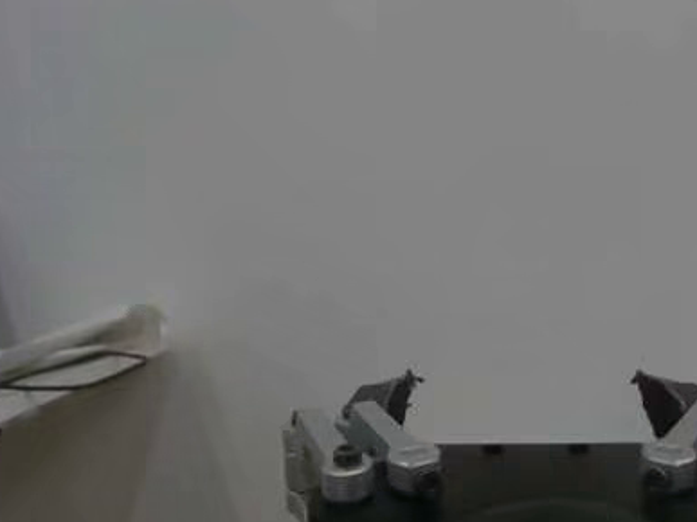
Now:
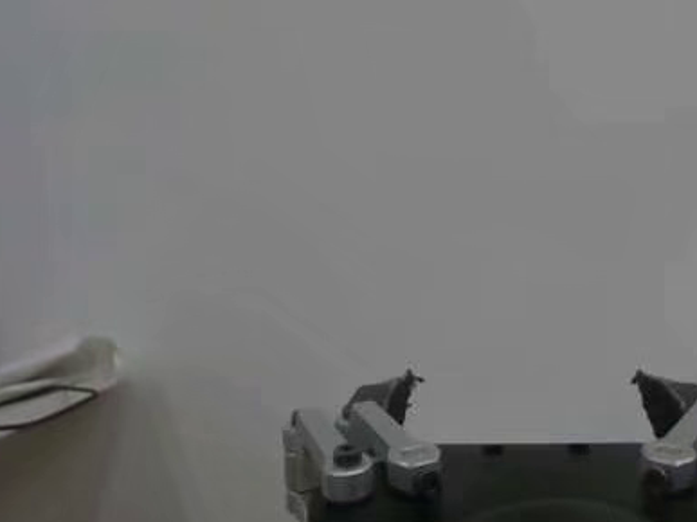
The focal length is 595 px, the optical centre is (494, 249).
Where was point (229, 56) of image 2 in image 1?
[275, 30]
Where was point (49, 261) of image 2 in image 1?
[99, 231]
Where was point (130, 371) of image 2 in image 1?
[176, 339]
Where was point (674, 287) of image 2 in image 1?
out of view
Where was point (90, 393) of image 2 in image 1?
[141, 359]
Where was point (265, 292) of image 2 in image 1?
[307, 265]
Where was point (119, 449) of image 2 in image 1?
[164, 414]
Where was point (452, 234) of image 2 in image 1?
[492, 211]
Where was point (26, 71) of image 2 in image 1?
[78, 44]
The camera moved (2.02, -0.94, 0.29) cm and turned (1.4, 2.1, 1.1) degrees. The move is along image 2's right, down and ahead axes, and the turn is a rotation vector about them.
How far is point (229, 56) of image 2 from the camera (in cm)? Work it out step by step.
In image 1: (275, 30)
Lens distortion: small
Corrected for the turn = (275, 30) rotated by (-1.4, -2.1, -1.1) degrees = (248, 48)
Parallax in x = 248 - 229 = 19 px
Pixels from centre = 248 - 494 = -246 px
Depth = (focal length * move right - pixels from centre * move ahead) / parallax = (595 * 2.02 - (-246) * 0.29) / 19 = (1201.9 - (-71.34)) / 19 = 1273.24 / 19 = 67.0 cm
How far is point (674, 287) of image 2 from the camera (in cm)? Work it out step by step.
In image 1: out of view, so can't triangulate
Estimated depth: about 67.8 cm
